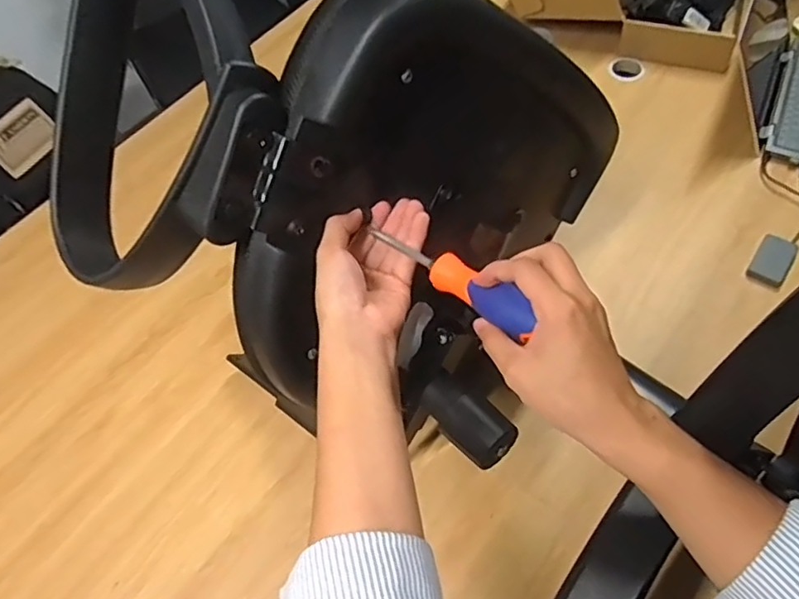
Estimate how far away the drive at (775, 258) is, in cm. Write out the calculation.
Endpoints: (784, 238), (761, 283)
True span: about 7.6 cm
Span in pixels = sqrt((784 - 761)^2 + (283 - 238)^2) = 51 px
Focal length: about 580 px
Distance = focal length * true span / span in pixels = 580 * 7.6 / 51 = 86.4 cm
